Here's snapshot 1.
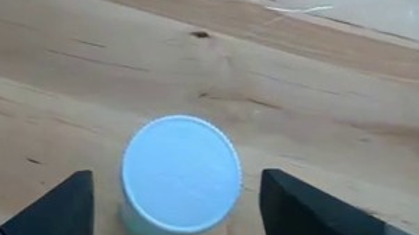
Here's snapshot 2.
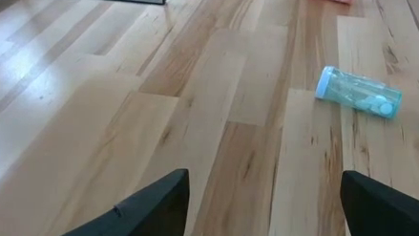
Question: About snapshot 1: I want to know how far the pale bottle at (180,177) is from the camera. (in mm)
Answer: 98

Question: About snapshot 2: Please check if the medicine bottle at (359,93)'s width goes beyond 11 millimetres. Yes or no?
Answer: yes

